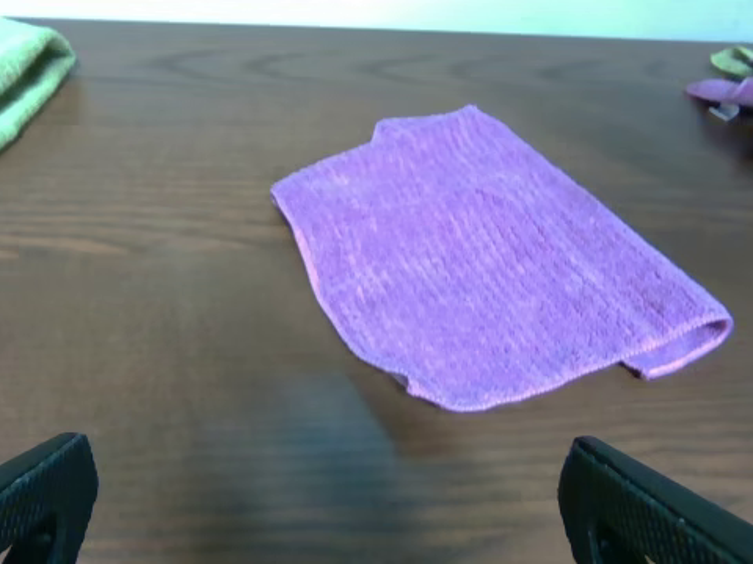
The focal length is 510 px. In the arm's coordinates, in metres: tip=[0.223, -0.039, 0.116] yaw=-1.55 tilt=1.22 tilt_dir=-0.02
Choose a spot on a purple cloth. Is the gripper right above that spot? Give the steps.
Purple cloth: pixel (493, 289)
Going straight down, the gripper lands: below the picture
Offset right in the picture ≈ 0.117 m
Offset up in the picture ≈ 0.170 m
Picture right, in the arm's axes = (cos(yaw), sin(yaw)) = (cos(-1.55), sin(-1.55)) = (0.021, -1.000)
Picture up, in the arm's axes = (-sin(yaw), cos(yaw)) = (1.000, 0.021)
Move = offset right * picture right + offset up * picture up = 0.117 * (0.021, -1.000) + 0.170 * (1.000, 0.021) = (0.172, -0.113) m
New position = tip + move = (0.223, -0.039) + (0.172, -0.113) = (0.395, -0.152) m
Distance to move = sqrt(0.172^2 + (-0.113)^2) = 0.206 m
Lined up (within 0.02 m)? 0.206 >= 0.02, so no
